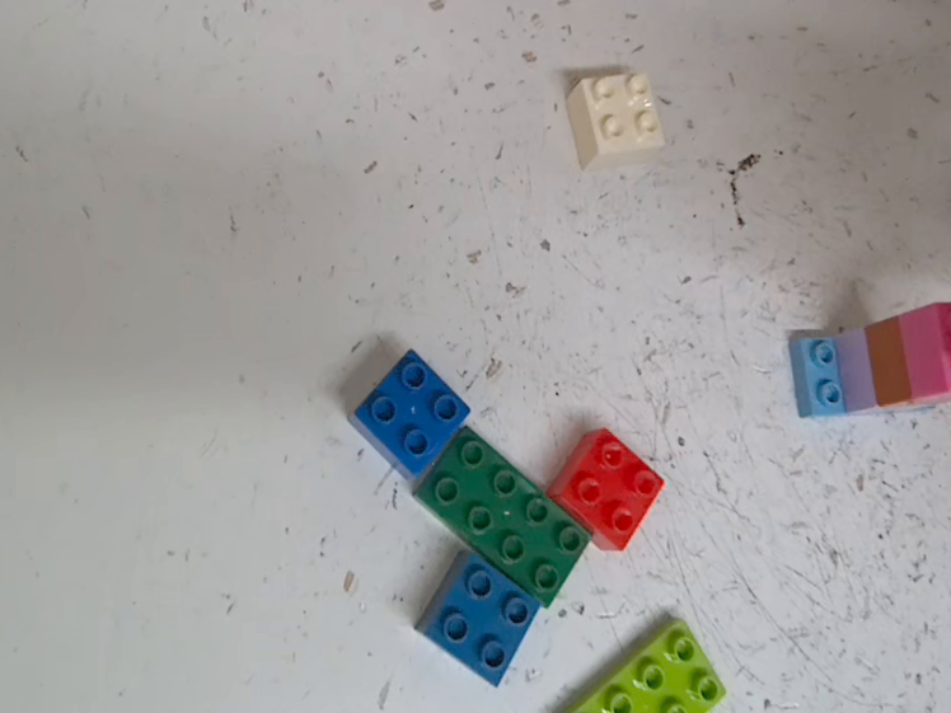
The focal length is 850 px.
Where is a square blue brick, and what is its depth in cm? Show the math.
Pixel: (408, 413)
Endpoints: (381, 450), (443, 382)
Apparent size = sqrt((443 - 381)**2 + (450 - 382)**2) = 92 px
Real size ~ 3.2 cm
Distance from the camera = focal length * real size / apparent size = 850 * 3.2 / 92 = 29.6 cm
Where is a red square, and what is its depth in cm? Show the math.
Pixel: (604, 488)
Endpoints: (569, 456), (641, 521)
Apparent size = sqrt((641 - 569)**2 + (521 - 456)**2) = 97 px
Real size ~ 3.5 cm
Distance from the camera = focal length * real size / apparent size = 850 * 3.5 / 97 = 30.7 cm
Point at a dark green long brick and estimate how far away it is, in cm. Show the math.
Pixel: (519, 530)
Endpoints: (438, 460), (570, 572)
Apparent size = sqrt((570 - 438)**2 + (572 - 460)**2) = 173 px
Real size ~ 6.2 cm
Distance from the camera = focal length * real size / apparent size = 850 * 6.2 / 173 = 30.5 cm
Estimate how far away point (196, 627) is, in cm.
29.4
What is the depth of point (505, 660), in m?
0.299
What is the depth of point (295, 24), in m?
0.349
